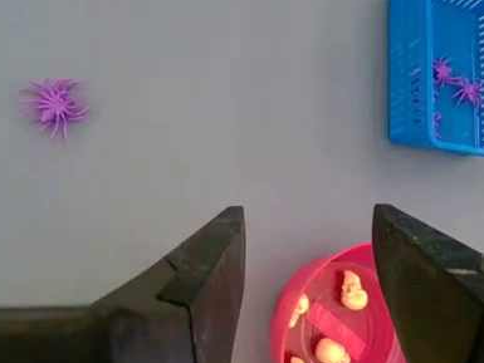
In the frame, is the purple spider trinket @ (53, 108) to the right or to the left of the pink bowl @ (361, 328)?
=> left
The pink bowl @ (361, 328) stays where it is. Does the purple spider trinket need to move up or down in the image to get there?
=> down
